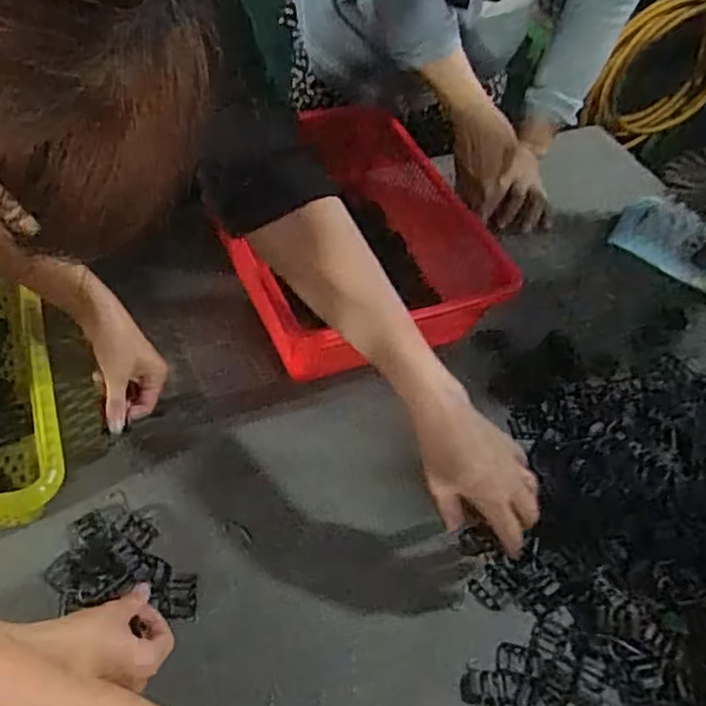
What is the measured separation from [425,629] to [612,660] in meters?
0.16

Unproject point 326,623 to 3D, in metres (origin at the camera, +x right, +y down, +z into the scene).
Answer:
(-0.025, 0.238, 0.625)

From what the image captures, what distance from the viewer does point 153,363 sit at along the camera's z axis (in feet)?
2.15

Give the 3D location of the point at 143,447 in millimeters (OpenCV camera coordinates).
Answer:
(-210, 94, 688)

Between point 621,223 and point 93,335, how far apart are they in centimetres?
74.9

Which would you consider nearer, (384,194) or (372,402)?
(372,402)

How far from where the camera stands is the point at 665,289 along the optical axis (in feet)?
3.22

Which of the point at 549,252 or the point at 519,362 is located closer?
the point at 519,362

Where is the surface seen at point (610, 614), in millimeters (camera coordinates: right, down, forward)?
(225, 233, 667)

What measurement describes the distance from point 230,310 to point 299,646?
1.295 feet

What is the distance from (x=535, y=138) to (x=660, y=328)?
12.45 inches

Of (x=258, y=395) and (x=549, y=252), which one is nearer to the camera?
(x=258, y=395)

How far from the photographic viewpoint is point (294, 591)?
0.64 m

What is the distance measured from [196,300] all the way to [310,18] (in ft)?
1.53

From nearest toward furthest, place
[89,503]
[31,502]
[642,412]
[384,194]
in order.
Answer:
[31,502]
[89,503]
[642,412]
[384,194]

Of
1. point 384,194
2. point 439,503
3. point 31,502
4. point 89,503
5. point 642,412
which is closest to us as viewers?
point 31,502

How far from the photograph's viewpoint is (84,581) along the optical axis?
0.59 m

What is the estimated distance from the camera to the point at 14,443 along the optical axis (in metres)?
0.66

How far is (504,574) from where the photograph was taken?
26.91 inches

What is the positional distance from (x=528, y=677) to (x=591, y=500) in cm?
18.7

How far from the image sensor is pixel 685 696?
2.085 ft

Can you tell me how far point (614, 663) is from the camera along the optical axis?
64.7 cm

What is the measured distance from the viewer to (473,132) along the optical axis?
0.94m
